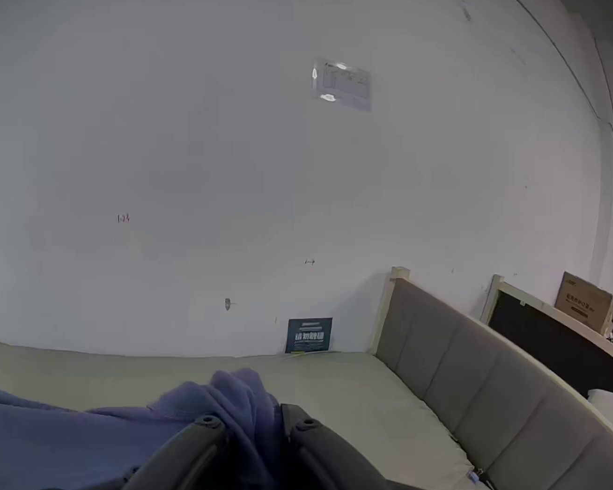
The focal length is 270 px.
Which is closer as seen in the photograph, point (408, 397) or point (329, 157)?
point (408, 397)

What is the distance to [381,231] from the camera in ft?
3.207

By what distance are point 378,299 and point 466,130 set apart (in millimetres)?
879

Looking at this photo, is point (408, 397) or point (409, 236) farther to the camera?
point (409, 236)

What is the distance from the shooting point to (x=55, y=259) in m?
0.594

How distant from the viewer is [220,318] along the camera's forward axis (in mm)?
833

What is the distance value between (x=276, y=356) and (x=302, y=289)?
0.836ft

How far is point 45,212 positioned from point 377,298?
1.240 m

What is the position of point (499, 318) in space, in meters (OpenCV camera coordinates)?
(1.142, 0.361, 1.263)

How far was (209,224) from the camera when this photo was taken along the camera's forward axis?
768mm

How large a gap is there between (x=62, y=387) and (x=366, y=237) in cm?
111.9

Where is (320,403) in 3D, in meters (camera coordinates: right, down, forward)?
(0.051, 0.431, 0.646)

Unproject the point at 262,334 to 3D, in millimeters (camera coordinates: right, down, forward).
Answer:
(-152, 318, 896)

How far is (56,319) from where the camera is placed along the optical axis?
0.611 metres

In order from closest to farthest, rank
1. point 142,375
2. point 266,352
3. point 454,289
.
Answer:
point 142,375, point 266,352, point 454,289

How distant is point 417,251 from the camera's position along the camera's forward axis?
3.467ft

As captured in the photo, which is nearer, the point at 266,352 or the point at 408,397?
the point at 408,397

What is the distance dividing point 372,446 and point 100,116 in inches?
46.10

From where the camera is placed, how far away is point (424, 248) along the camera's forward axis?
3.505 feet

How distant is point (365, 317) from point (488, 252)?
0.819 metres

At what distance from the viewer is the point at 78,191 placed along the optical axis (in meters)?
0.597

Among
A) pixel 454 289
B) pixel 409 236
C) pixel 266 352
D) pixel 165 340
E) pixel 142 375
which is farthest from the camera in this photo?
pixel 454 289

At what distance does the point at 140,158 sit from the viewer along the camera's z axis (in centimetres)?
65.7
